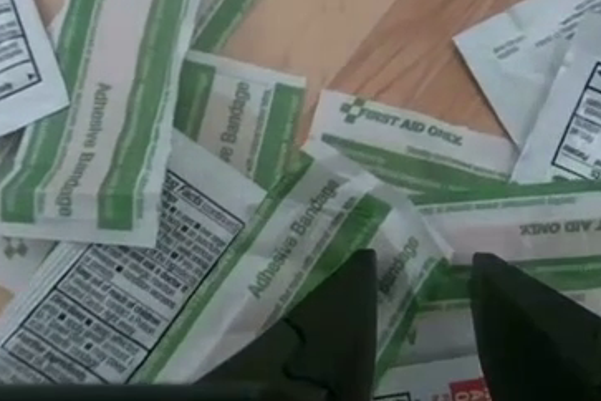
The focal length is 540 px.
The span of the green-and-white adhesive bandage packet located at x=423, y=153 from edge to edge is 0.7in.
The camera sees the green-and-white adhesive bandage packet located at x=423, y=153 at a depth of 4.6in.
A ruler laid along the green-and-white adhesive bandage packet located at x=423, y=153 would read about 1.7in.
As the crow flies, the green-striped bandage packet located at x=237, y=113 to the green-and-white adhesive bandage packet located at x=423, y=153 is 1.6in.
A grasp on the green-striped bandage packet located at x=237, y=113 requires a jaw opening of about 1.0in.
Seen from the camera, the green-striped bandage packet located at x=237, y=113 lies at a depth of 4.6in.
